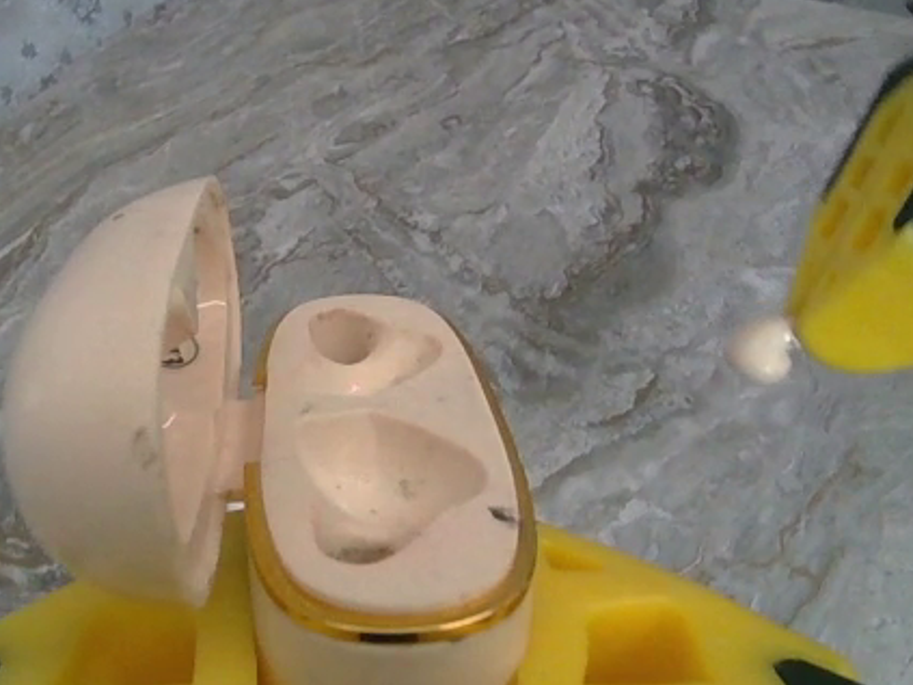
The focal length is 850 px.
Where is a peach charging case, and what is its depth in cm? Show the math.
Location: (368, 457)
Edge pixels: (63, 270), (512, 675)
Span in the image = sqrt((512 - 63)^2 + (675 - 270)^2) = 605 px
Real span: about 4.6 cm
Depth = focal length * real span / span in the image = 850 * 4.6 / 605 = 6.5 cm
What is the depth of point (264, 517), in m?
0.063
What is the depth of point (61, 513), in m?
0.060
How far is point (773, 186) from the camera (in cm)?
43.5
